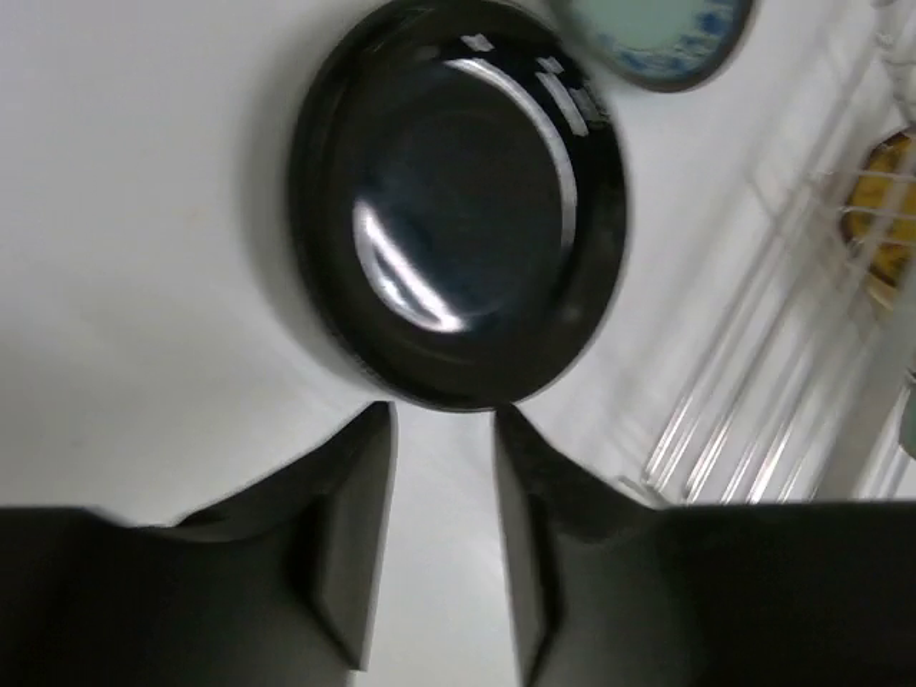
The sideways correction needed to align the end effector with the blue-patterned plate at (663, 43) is 10 cm right.
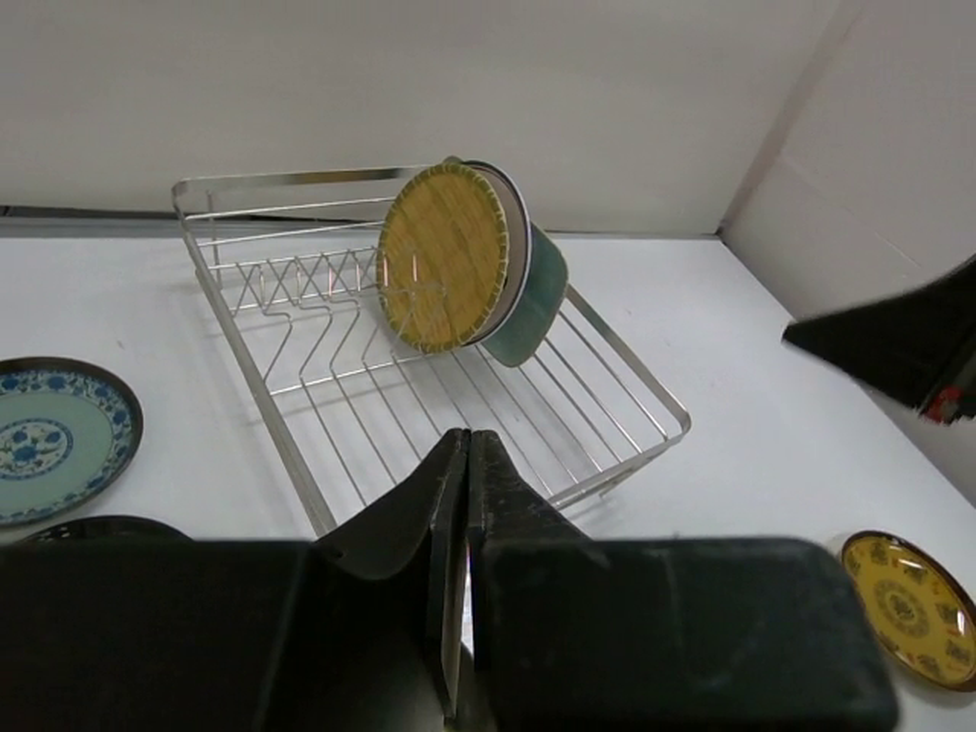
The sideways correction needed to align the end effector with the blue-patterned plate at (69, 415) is 32 cm left.
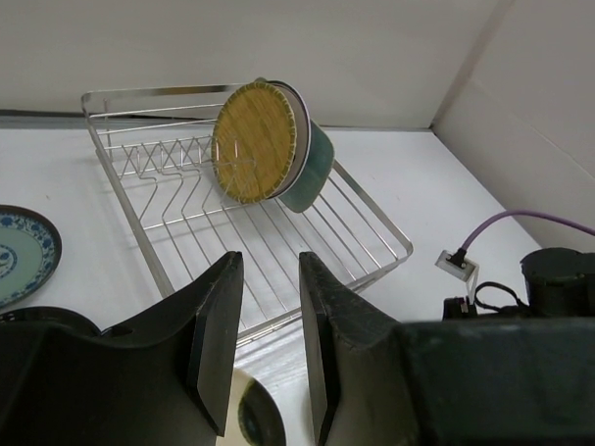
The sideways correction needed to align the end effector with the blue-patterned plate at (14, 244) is 31 cm left.
